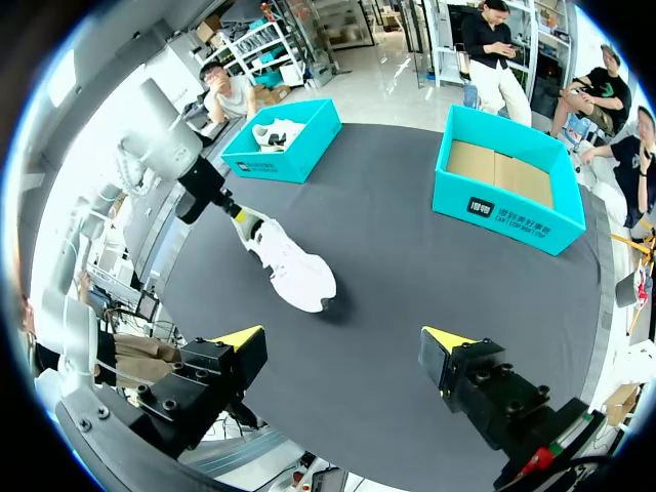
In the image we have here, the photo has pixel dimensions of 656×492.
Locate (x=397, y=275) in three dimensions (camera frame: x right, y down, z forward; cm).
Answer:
(11.5, 5.0, 45.6)

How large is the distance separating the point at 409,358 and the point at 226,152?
90.6 cm

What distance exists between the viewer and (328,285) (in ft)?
1.331

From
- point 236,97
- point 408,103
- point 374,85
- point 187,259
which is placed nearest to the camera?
point 187,259

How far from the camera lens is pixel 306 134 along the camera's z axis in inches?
22.81

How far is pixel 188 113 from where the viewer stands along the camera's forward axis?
255.1cm

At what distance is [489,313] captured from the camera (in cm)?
36.3

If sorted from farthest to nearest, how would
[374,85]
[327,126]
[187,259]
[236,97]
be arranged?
[374,85]
[236,97]
[187,259]
[327,126]

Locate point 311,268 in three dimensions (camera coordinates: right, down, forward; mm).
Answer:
(-65, 31, 420)

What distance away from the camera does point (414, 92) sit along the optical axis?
199.1cm

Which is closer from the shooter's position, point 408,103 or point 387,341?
point 387,341

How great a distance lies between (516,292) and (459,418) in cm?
29.5

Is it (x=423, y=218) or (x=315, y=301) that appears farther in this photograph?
(x=423, y=218)

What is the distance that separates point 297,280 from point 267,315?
17.4 centimetres

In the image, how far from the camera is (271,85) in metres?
2.832

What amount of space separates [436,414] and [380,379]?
0.479ft

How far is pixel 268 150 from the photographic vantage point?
766 millimetres

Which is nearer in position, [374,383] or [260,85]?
[374,383]

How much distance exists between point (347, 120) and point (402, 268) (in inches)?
85.43

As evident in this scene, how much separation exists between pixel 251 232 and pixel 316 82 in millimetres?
3276

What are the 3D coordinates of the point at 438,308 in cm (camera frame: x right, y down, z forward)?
(19.3, 11.5, 40.4)

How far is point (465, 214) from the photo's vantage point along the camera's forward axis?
432 millimetres

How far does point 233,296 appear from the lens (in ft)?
1.845
